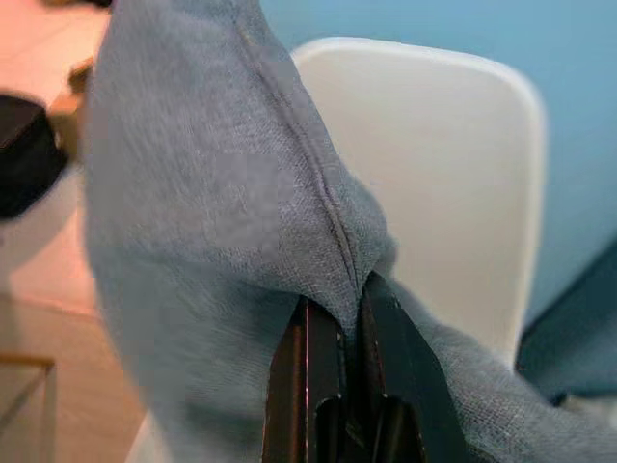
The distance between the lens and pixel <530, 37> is 31 cm.
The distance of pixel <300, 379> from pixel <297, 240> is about 3 cm.
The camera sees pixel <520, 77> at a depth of 33 cm.
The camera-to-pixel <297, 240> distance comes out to 9 cm.
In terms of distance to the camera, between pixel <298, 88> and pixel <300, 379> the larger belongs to pixel <298, 88>.
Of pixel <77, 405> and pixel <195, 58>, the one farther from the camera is pixel <77, 405>.
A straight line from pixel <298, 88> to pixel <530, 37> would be 30 cm long.
